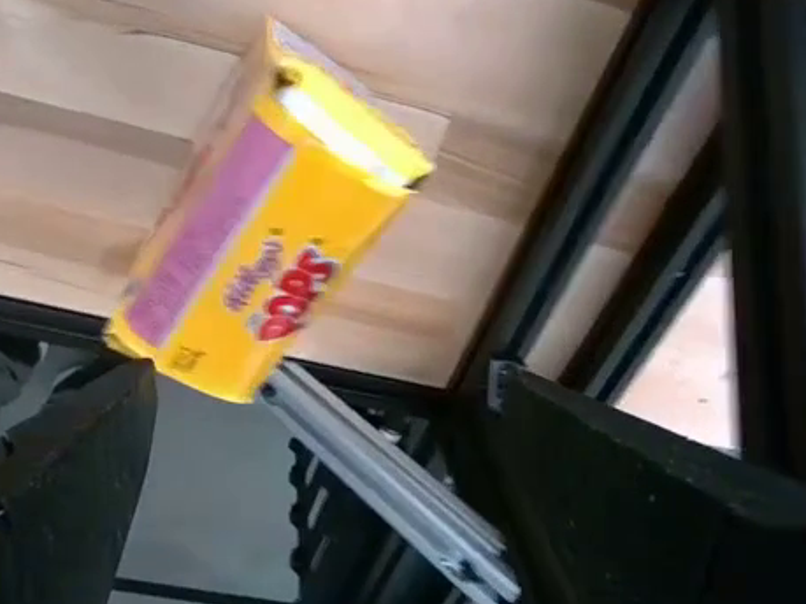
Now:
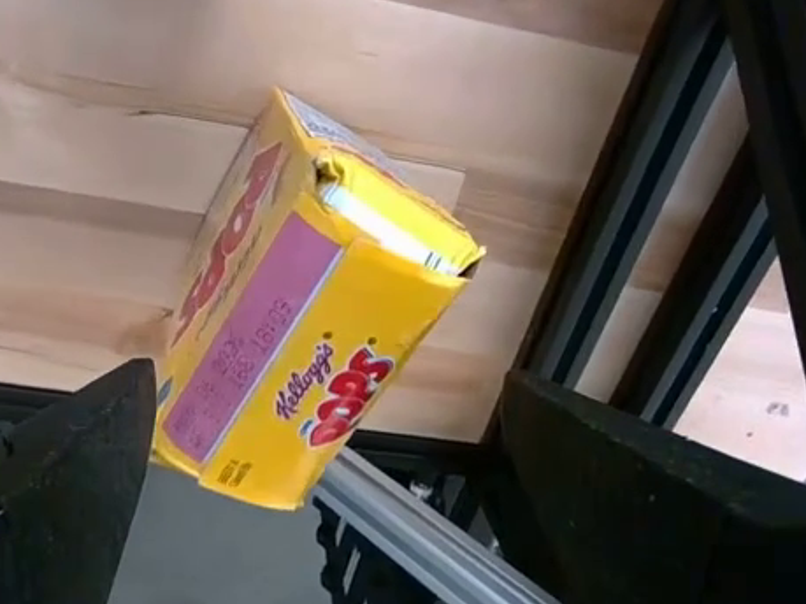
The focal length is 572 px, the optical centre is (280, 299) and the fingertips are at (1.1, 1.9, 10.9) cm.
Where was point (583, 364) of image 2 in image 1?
[548, 315]
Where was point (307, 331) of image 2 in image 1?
[257, 226]
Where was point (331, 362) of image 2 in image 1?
[279, 259]
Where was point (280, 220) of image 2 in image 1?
[242, 122]
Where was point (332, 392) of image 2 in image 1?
[279, 288]
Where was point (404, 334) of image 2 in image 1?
[350, 239]
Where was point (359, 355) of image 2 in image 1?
[304, 254]
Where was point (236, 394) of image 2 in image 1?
[191, 284]
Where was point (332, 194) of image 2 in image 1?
[289, 97]
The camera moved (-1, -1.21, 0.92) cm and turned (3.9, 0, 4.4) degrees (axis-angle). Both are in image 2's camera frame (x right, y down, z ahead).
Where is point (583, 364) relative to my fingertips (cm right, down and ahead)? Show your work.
Match in image 1: (548, 315)
Lens distortion: small
Corrected for the turn = (548, 315) rotated by (-3.9, 0, -4.4) degrees = (551, 333)
Disparity in x = 551 - 583 = -32 px
Pixels from centre = 551 - 280 = 271 px
Depth = (focal length * move right - pixels from centre * move ahead) / disparity = (572 * (-1) - 271 * 0.92) / (-32) = (-572 - 249.32) / (-32) = -821.32 / (-32) = 25.7 cm
Right of the camera ≈ 13.8 cm
Down from the camera ≈ 2.9 cm
From the fingertips = (right, down, depth) - fingertips = (13.8, 2.9, 25.7) - (1.1, 1.9, 10.9) = (12.7, 1.0, 14.8) cm
Would the fingertips close on that exact spot? no
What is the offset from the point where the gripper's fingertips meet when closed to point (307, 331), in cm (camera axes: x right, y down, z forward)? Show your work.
Match in image 1: (257, 226)
Lens distortion: small
Corrected for the turn = (257, 226) rotated by (-3.9, 0, -4.4) degrees = (253, 267)
Disparity in y = 267 - 331 = -64 px
Pixels from centre = 267 - 299 = -32 px
Depth = (focal length * move down - pixels from centre * move ahead) / disparity = (572 * (-1.21) - (-32) * 0.92) / (-64) = (-692.12 - (-29.44)) / (-64) = -662.68 / (-64) = 10.4 cm
Right of the camera = (x - centre x) * depth / focal length = (307 - 280) * 10.4 / 572 = 0.5 cm
Down from the camera = (y - centre y) * depth / focal length = (331 - 299) * 10.4 / 572 = 0.6 cm
From the fingertips = (right, down, depth) - fingertips = (0.5, 0.6, 10.4) - (1.1, 1.9, 10.9) = (-0.6, -1.3, -0.5) cm
Would the fingertips close on that exact spot? maybe
